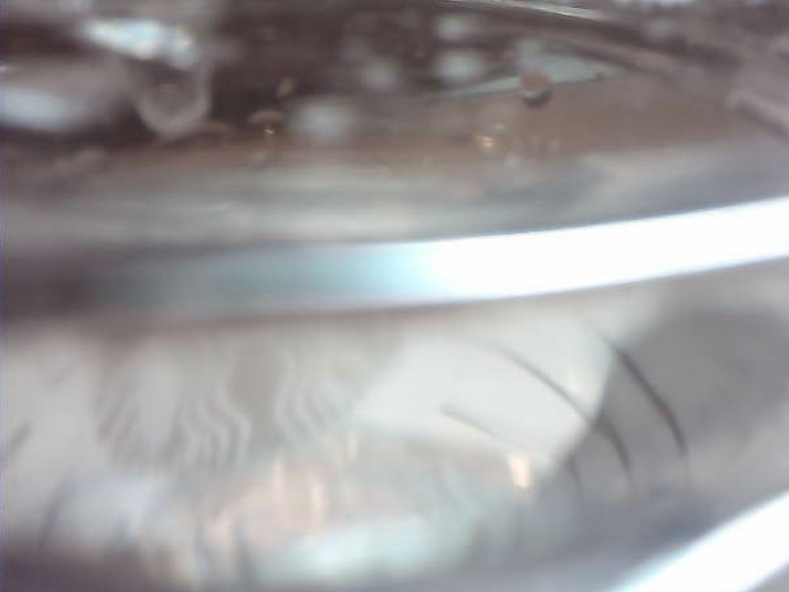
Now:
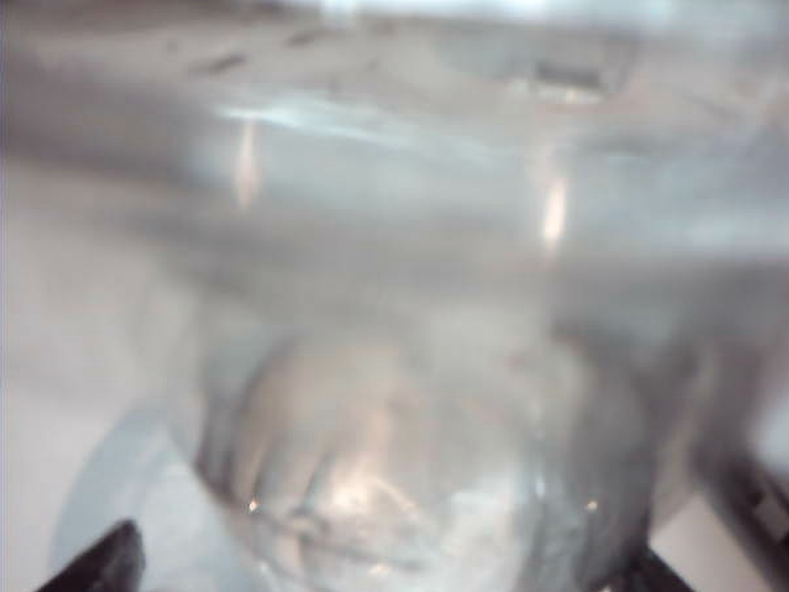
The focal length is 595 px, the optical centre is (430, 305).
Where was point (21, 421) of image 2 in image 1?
out of view
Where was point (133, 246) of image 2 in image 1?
out of view
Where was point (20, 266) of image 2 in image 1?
out of view
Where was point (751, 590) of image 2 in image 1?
out of view
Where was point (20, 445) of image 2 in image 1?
out of view
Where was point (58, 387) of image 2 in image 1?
out of view
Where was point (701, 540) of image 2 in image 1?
out of view
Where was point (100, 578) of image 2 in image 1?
on the gripper
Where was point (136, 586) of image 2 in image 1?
on the gripper
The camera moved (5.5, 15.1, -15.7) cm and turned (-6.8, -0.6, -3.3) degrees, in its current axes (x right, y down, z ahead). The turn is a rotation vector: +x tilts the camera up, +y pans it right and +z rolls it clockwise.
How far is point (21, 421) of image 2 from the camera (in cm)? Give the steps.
Match in image 1: out of view, so can't triangulate
Depth by eye ≈ 13.7 cm
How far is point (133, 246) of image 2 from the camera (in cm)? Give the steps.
Match in image 1: out of view, so can't triangulate
Depth by eye ≈ 18.6 cm
